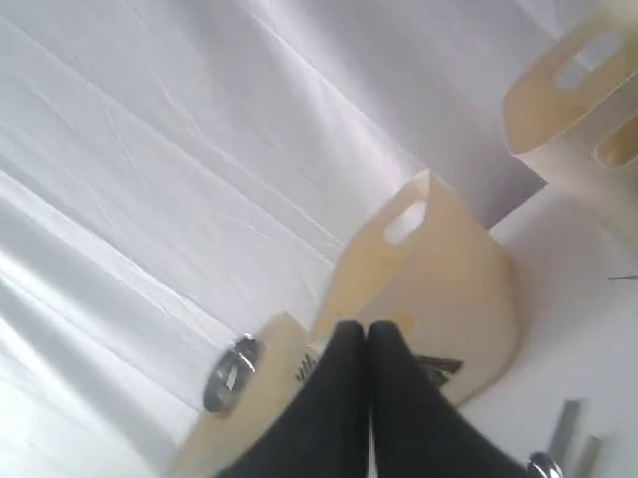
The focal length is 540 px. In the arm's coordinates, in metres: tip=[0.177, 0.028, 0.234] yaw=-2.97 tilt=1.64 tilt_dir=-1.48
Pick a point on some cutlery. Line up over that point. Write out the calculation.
Cutlery: at (559, 451)
Where the gripper would land: below the picture
Gap right in the picture ≈ -0.037 m
Gap up in the picture ≈ 0.243 m
Picture right, in the arm's axes = (cos(yaw), sin(yaw)) = (cos(-2.97), sin(-2.97)) = (-0.985, -0.171)
Picture up, in the arm's axes = (-sin(yaw), cos(yaw)) = (0.171, -0.985)
Move = gap right * picture right + gap up * picture up = -0.037 * (-0.985, -0.171) + 0.243 * (0.171, -0.985) = (0.078, -0.233) m
Target = tip + move = (0.177, 0.028) + (0.078, -0.233) = (0.255, -0.205) m
Length of the move = sqrt(0.078^2 + (-0.233)^2) = 0.246 m
Lined up already (within 0.02 m)? 0.246 >= 0.02, so no
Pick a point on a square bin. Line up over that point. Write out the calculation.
Square bin: at (627, 137)
Where the gripper would land: below the picture
Gap right in the picture ≈ 0.154 m
Gap up in the picture ≈ 0.267 m
Picture right, in the arm's axes = (cos(yaw), sin(yaw)) = (cos(-2.97), sin(-2.97)) = (-0.985, -0.171)
Picture up, in the arm's axes = (-sin(yaw), cos(yaw)) = (0.171, -0.985)
Move = gap right * picture right + gap up * picture up = 0.154 * (-0.985, -0.171) + 0.267 * (0.171, -0.985) = (-0.106, -0.289) m
Target = tip + move = (0.177, 0.028) + (-0.106, -0.289) = (0.071, -0.261) m
Length of the move = sqrt((-0.106)^2 + (-0.289)^2) = 0.308 m
Lined up already (within 0.02 m)? 0.308 >= 0.02, so no
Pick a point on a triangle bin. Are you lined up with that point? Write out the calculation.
Triangle bin: at (440, 279)
Where the gripper would land: below the picture
Gap right in the picture ≈ -0.021 m
Gap up in the picture ≈ 0.381 m
Picture right, in the arm's axes = (cos(yaw), sin(yaw)) = (cos(-2.97), sin(-2.97)) = (-0.985, -0.171)
Picture up, in the arm's axes = (-sin(yaw), cos(yaw)) = (0.171, -0.985)
Move = gap right * picture right + gap up * picture up = -0.021 * (-0.985, -0.171) + 0.381 * (0.171, -0.985) = (0.086, -0.372) m
Target = tip + move = (0.177, 0.028) + (0.086, -0.372) = (0.263, -0.344) m
Length of the move = sqrt(0.086^2 + (-0.372)^2) = 0.382 m
Lined up (within 0.02 m)? 0.382 >= 0.02, so no
